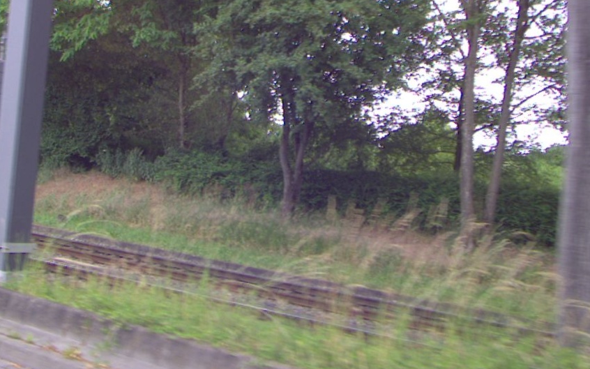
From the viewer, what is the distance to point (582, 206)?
4.98 meters

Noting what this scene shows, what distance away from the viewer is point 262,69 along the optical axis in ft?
54.6

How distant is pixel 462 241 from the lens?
1722cm

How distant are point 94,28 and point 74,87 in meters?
4.99

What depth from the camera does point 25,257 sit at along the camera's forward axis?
25.1 feet

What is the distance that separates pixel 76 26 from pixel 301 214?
8966 millimetres

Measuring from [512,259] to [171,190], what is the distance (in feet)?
35.4

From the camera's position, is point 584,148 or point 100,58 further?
point 100,58

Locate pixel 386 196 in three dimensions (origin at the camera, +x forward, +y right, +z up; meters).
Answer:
(19.53, 2.52, -0.33)

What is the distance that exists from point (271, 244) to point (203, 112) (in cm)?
710

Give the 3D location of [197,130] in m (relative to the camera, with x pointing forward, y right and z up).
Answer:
(23.10, -3.34, 1.76)

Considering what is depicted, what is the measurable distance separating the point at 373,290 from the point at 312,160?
927cm

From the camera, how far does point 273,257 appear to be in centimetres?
1622

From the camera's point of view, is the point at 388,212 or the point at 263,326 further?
the point at 388,212

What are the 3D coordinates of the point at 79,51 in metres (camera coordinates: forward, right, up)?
(25.21, -8.05, 4.76)

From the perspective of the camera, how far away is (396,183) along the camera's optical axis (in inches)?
770

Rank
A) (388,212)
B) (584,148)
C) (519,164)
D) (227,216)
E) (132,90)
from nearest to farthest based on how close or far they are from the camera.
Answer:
(584,148)
(227,216)
(388,212)
(519,164)
(132,90)

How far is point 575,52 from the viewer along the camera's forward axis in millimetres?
5081

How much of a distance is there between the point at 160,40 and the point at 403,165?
871cm

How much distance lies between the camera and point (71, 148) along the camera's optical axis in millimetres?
25342

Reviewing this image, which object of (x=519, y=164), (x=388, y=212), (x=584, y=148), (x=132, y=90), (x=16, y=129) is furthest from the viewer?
(x=132, y=90)

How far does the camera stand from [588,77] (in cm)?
499

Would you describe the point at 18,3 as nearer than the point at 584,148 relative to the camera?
No
